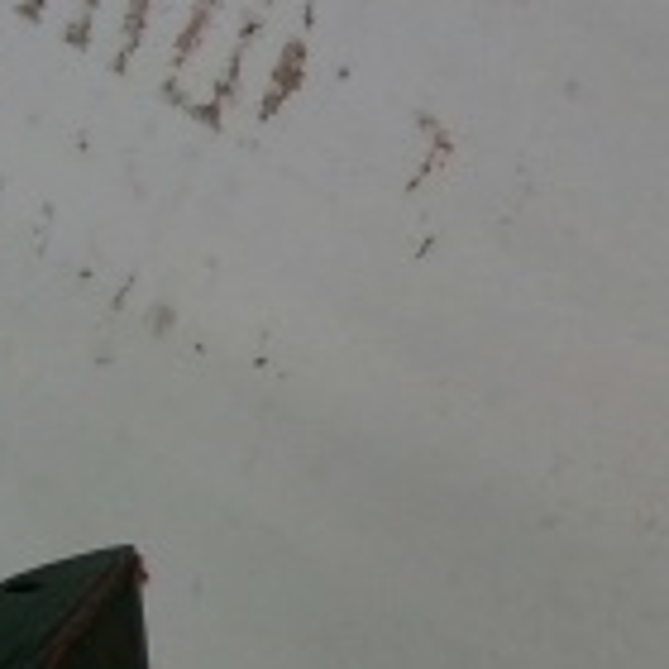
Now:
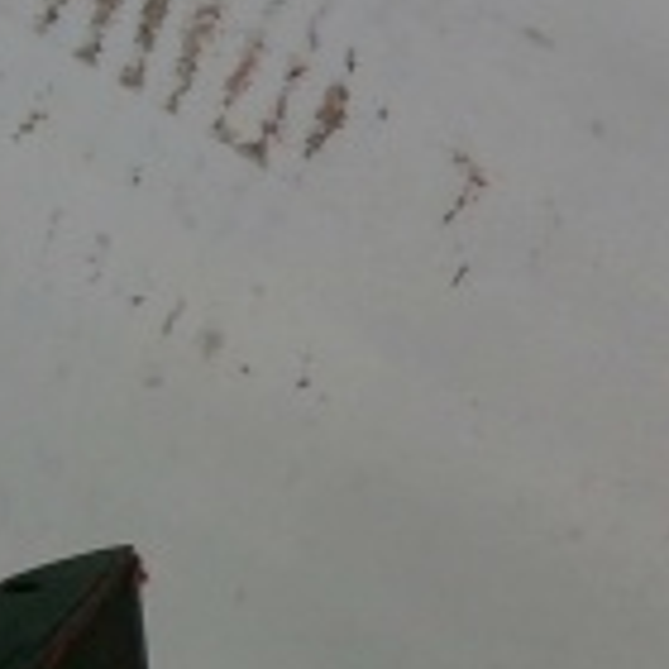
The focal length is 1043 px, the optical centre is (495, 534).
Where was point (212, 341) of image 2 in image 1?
[164, 317]
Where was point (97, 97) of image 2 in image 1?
[41, 56]
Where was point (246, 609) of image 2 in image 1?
[203, 600]
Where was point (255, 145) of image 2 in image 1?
[208, 108]
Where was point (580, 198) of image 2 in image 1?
[554, 163]
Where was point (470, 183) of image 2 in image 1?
[436, 148]
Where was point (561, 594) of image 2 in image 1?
[533, 587]
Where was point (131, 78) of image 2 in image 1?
[76, 36]
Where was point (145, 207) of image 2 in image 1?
[93, 175]
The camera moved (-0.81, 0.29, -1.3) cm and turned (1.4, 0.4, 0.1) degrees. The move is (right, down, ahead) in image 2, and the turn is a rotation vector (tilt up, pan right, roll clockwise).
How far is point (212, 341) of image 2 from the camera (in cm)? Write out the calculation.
Match in image 1: (164, 317)
Lens distortion: small
Corrected for the turn = (164, 317) rotated by (-1.4, -0.4, -0.1) degrees = (157, 344)
Disparity in x = 157 - 212 = -55 px
Pixels from centre = 157 - 495 = -338 px
Depth = (focal length · move right - pixels from centre · move ahead) / disparity = (1043 · (-0.81) - (-338) · (-1.3)) / (-55) = (-844.83 - 439.4) / (-55) = -1284.23 / (-55) = 23.3 cm
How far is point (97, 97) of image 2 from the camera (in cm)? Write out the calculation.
Match in image 1: (41, 56)
Lens distortion: small
Corrected for the turn = (41, 56) rotated by (-1.4, -0.4, -0.1) degrees = (36, 86)
Disparity in x = 36 - 97 = -61 px
Pixels from centre = 36 - 495 = -459 px
Depth = (focal length · move right - pixels from centre · move ahead) / disparity = (1043 · (-0.81) - (-459) · (-1.3)) / (-61) = (-844.83 - 596.7) / (-61) = -1441.53 / (-61) = 23.6 cm
